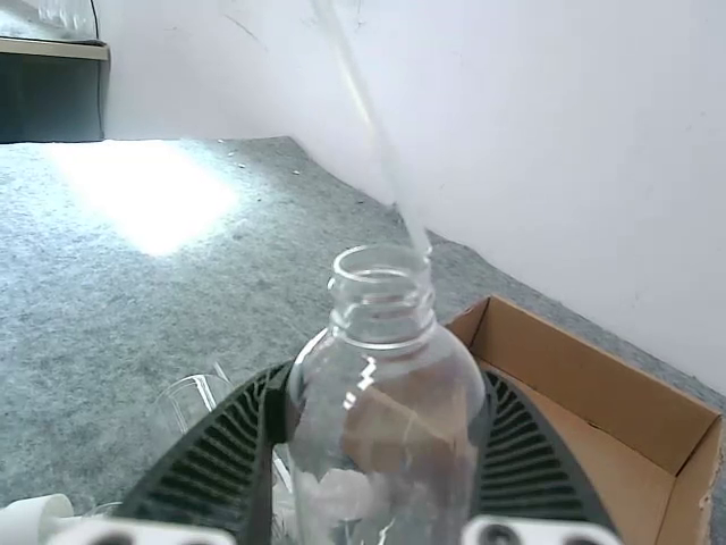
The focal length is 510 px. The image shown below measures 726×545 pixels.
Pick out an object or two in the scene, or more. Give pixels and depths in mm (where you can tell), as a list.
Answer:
- white wall (545, 136): 535 mm
- clear bottle (385, 410)

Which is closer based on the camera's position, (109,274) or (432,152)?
(109,274)

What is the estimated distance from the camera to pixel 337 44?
710 millimetres

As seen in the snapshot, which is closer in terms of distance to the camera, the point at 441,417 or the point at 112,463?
the point at 441,417

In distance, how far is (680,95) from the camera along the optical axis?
0.44 meters

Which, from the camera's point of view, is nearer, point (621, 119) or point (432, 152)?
point (621, 119)

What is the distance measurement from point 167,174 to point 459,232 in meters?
0.35

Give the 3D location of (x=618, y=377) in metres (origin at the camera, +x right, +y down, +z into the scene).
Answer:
(0.173, 0.073, 0.362)

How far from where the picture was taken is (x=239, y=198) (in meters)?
0.57

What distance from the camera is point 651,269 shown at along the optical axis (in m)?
0.50

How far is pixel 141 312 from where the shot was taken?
1.236ft

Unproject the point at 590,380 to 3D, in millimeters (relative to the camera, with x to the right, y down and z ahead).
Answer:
(159, 78, 376)

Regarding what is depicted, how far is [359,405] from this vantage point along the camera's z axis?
103mm

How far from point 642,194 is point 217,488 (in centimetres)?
49.8

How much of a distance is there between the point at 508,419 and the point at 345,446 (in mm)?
34

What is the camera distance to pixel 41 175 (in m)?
0.52

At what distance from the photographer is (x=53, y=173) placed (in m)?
0.54

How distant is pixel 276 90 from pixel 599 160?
1.745 feet
